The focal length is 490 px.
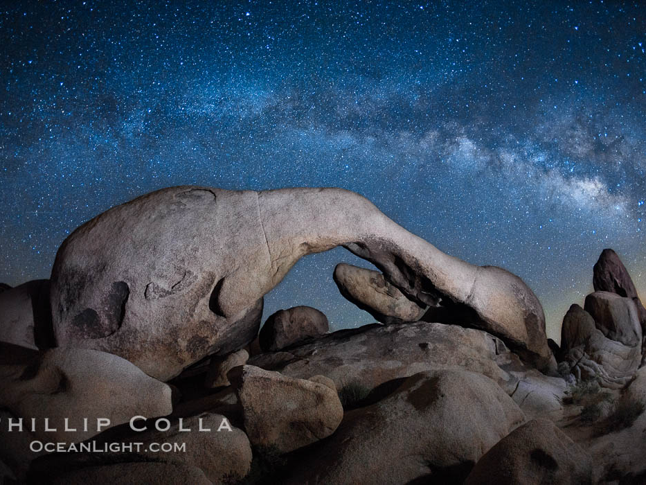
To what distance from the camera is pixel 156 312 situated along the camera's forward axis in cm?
714

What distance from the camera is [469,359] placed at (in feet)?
26.3

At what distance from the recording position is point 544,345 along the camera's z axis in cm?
886

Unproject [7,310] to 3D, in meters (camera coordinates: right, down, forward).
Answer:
(-4.89, 1.05, 7.51)

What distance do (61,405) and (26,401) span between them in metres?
0.39

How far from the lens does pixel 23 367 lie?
5.90 meters

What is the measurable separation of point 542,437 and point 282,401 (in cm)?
255

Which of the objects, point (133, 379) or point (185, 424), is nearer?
point (185, 424)

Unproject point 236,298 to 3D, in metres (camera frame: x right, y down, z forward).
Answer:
(-1.30, 0.84, 7.32)

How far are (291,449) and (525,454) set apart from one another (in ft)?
7.71

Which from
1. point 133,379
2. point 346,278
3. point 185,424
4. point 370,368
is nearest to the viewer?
point 185,424

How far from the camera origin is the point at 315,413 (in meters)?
5.22

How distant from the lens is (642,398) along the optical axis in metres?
7.55

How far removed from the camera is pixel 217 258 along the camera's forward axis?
741 cm

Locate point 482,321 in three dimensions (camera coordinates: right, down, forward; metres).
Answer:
(2.79, 1.38, 8.52)

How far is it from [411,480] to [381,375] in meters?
2.67

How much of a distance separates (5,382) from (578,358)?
903cm

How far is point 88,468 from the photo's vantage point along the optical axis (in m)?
4.43

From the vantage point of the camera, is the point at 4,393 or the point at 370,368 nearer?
the point at 4,393

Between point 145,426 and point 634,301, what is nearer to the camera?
point 145,426

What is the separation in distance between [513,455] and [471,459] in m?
0.65

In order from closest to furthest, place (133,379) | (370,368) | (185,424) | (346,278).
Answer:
(185,424) → (133,379) → (370,368) → (346,278)

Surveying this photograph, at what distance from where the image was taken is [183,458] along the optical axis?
4.65 metres
